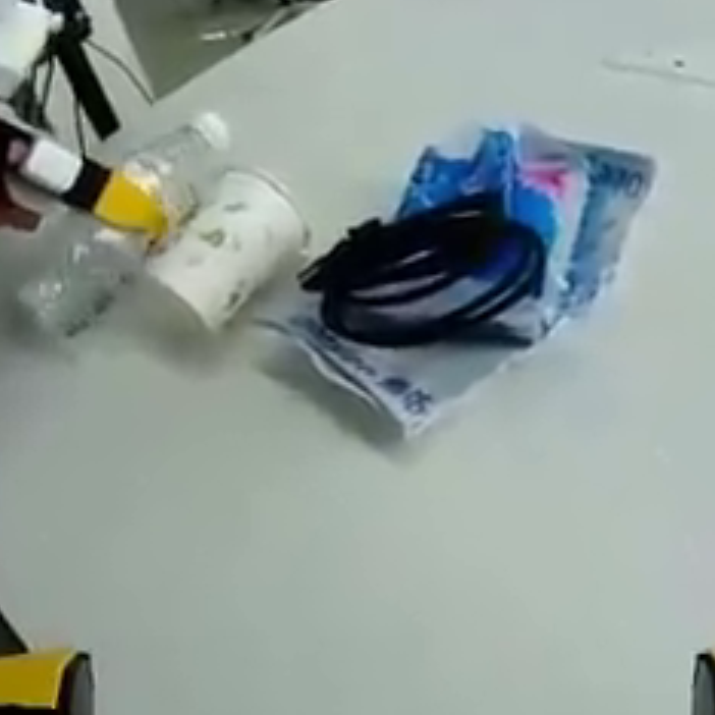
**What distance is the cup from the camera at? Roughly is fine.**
33 cm

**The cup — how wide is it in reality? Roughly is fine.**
5 cm

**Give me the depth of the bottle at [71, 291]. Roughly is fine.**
38 cm

